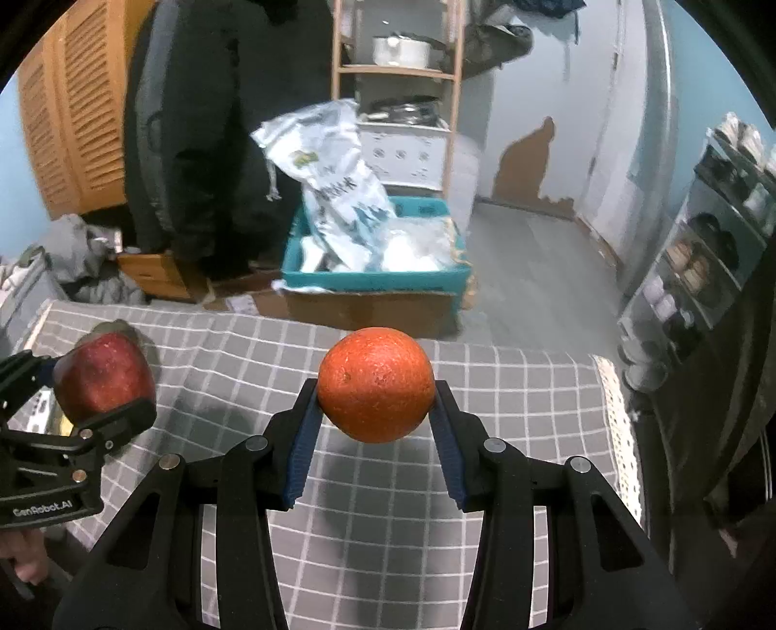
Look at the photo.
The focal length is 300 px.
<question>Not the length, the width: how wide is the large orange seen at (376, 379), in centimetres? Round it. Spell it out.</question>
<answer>four centimetres</answer>
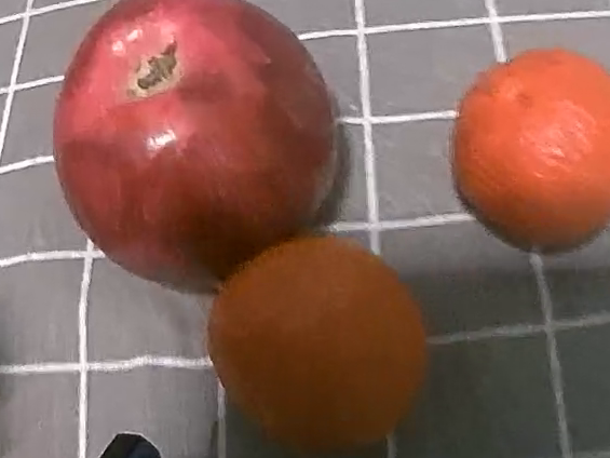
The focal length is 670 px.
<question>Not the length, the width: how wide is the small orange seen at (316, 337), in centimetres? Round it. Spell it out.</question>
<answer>four centimetres</answer>
